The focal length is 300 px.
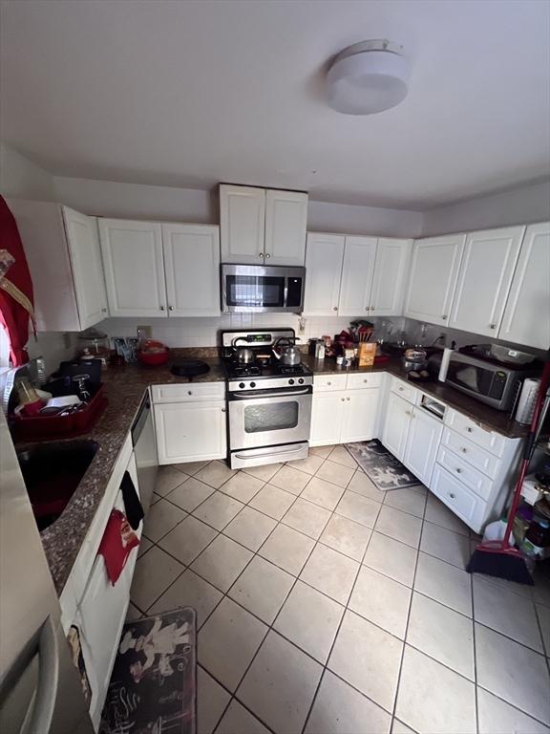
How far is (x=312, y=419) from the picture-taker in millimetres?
2799

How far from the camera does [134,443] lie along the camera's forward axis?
1.75m

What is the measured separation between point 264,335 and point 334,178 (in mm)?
1414

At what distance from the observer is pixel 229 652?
1398 millimetres

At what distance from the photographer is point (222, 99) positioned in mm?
1216

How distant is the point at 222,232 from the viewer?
7.84ft

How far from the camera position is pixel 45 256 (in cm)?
172

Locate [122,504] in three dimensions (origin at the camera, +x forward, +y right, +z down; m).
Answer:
(1.50, -0.77, 0.70)

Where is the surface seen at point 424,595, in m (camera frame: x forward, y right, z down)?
(1.67, 0.85, 1.29)

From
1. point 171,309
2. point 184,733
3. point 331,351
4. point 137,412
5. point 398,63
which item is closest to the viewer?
point 398,63

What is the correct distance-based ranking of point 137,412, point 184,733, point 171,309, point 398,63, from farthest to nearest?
1. point 171,309
2. point 137,412
3. point 184,733
4. point 398,63

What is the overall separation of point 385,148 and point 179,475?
8.96ft

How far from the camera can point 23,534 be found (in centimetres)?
51

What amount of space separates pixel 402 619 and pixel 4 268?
271 cm

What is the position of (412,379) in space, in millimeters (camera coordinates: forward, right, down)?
(2535, 1185, 111)

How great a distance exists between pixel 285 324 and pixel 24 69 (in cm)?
235

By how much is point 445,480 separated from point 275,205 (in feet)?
8.36

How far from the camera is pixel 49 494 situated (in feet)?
4.37

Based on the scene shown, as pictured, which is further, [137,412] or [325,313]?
[325,313]

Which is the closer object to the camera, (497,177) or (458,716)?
(458,716)

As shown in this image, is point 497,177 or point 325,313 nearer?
point 497,177

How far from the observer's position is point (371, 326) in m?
3.11

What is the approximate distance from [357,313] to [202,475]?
210 centimetres
